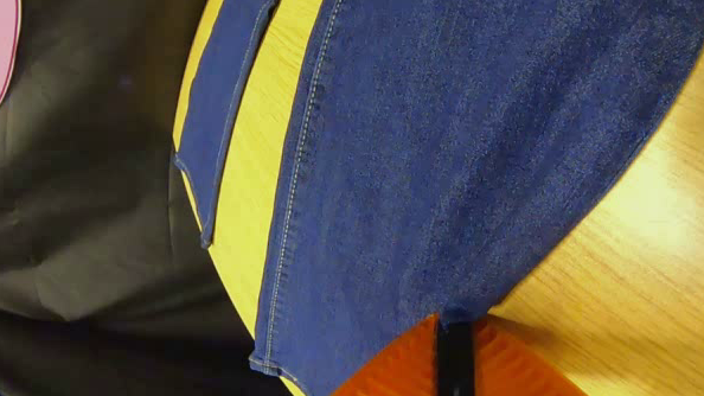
The z-distance from the camera to the jeans seen at (492, 53) is 115 millimeters.
The jeans seen at (492, 53) and pixel (441, 55) sit about 25 millimeters from each other.
Going straight from pixel (613, 131) to pixel (405, 337) covers 100 millimeters.
The depth at pixel (691, 65) is 64 millimeters.
The image puts pixel (241, 14) at a depth of 364 millimeters.
The image puts pixel (613, 131) at a depth of 85 millimeters.
The range from the camera to pixel (405, 337) is 121 millimeters.
